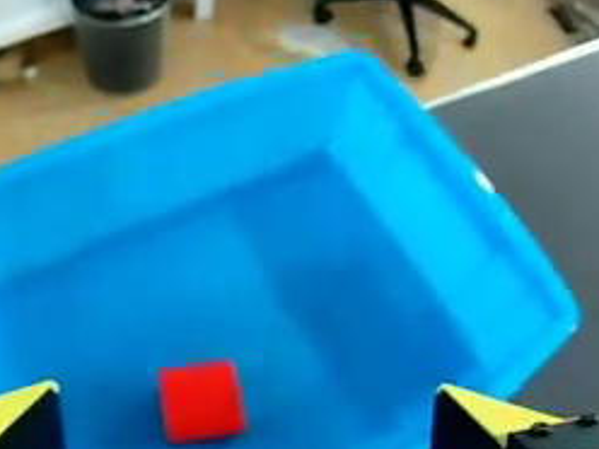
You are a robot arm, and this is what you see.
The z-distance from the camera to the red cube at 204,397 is 18.5 centimetres.
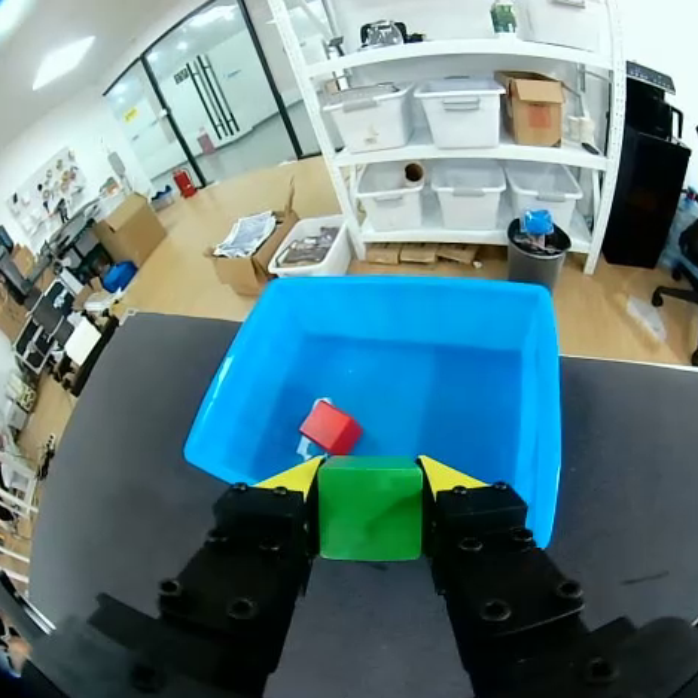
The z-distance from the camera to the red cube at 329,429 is 20.9 centimetres.
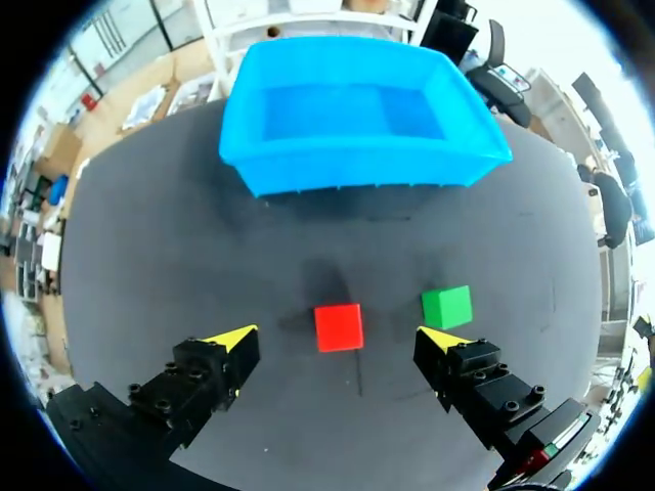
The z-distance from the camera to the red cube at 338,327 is 13.6 centimetres.
